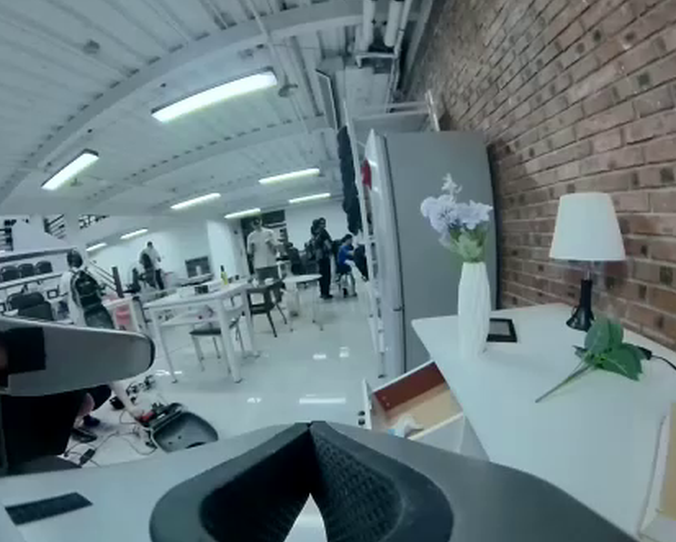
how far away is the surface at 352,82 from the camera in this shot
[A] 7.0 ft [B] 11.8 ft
[A]
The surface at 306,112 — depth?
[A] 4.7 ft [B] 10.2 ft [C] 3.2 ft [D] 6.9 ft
[B]
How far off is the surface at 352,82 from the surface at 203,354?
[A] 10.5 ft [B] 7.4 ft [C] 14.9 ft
[A]
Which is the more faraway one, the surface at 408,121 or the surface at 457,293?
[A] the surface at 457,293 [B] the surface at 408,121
[B]
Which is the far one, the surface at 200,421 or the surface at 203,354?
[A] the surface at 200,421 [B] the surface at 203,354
[B]
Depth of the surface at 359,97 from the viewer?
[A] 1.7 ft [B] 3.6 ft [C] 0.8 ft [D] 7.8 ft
[D]
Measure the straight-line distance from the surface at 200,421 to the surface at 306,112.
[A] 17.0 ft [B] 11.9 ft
[B]
